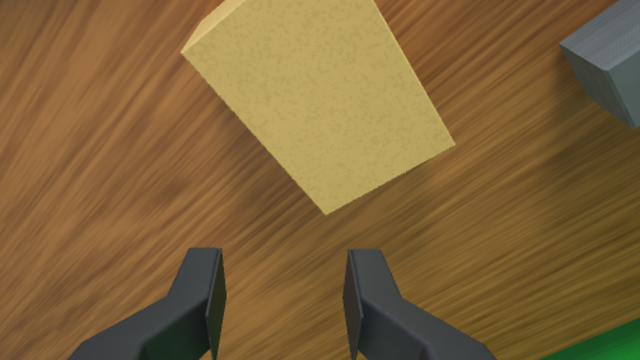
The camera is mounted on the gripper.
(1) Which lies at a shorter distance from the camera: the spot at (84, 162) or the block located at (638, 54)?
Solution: The block located at (638, 54), it seems.
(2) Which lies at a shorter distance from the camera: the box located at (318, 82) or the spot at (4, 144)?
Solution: The box located at (318, 82), it seems.
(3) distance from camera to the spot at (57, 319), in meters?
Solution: 0.349 meters from the camera.
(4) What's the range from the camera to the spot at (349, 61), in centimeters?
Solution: It's 18.0 centimeters away.
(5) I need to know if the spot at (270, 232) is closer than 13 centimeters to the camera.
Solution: No
